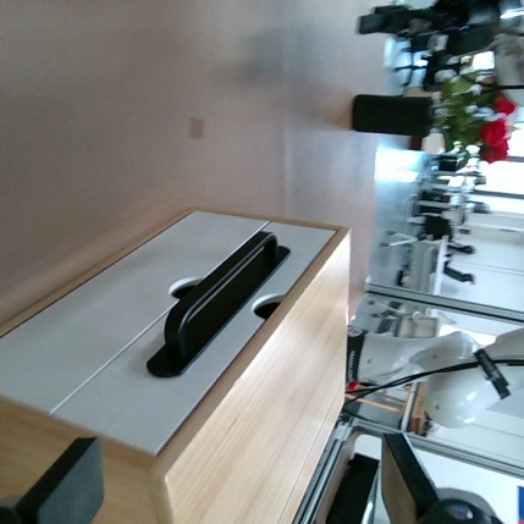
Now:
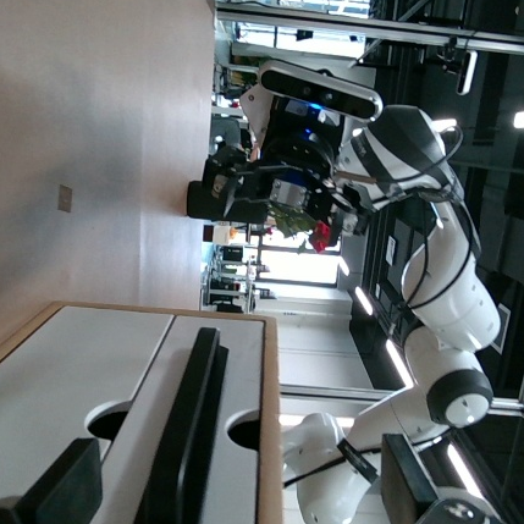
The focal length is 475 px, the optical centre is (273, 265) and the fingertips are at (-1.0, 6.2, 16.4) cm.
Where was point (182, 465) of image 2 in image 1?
[189, 312]
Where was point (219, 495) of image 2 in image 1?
[223, 339]
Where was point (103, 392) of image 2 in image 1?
[189, 271]
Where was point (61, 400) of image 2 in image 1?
[164, 273]
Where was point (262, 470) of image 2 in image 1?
[259, 331]
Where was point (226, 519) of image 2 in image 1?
[219, 352]
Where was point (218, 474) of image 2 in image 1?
[228, 328]
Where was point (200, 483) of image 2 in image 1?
[213, 330]
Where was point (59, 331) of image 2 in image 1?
[184, 228]
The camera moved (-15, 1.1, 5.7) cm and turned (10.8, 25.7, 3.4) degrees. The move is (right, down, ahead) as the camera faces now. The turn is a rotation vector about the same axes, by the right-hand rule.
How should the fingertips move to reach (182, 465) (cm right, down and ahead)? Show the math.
In image 1: (189, 312)
Lens distortion: small
Corrected for the turn = (189, 312) rotated by (-10.8, -25.7, -3.4) degrees = (-72, 442)
Parallax in x = -72 - 182 = -254 px
Pixels from centre = -72 - 273 = -345 px
Depth = (focal length * move right - pixels from centre * move ahead) / parallax = (475 * (-15) - (-345) * 5.7) / (-254) = (-7125 - (-1966.5)) / (-254) = -5158.5 / (-254) = 20.3 cm
Right of the camera = (x - centre x) * depth / focal length = (182 - 273) * 20.3 / 475 = -3.9 cm
Down from the camera = (y - centre y) * depth / focal length = (465 - 265) * 20.3 / 475 = 8.5 cm
From the fingertips = (right, down, depth) - fingertips = (-3.9, 8.5, 20.3) - (-1.0, 6.2, 16.4) = (-2.9, 2.3, 3.9) cm
Would the fingertips close on that exact spot? no
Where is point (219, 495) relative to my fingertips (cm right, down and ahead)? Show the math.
In image 1: (223, 339)
Lens distortion: small
Corrected for the turn = (223, 339) rotated by (-10.8, -25.7, -3.4) degrees = (-22, 469)
Parallax in x = -22 - 219 = -241 px
Pixels from centre = -22 - 273 = -295 px
Depth = (focal length * move right - pixels from centre * move ahead) / parallax = (475 * (-15) - (-295) * 5.7) / (-241) = (-7125 - (-1681.5)) / (-241) = -5443.5 / (-241) = 22.6 cm
Right of the camera = (x - centre x) * depth / focal length = (219 - 273) * 22.6 / 475 = -2.6 cm
Down from the camera = (y - centre y) * depth / focal length = (495 - 265) * 22.6 / 475 = 10.9 cm
From the fingertips = (right, down, depth) - fingertips = (-2.6, 10.9, 22.6) - (-1.0, 6.2, 16.4) = (-1.6, 4.7, 6.2) cm
Would the fingertips close on that exact spot? no
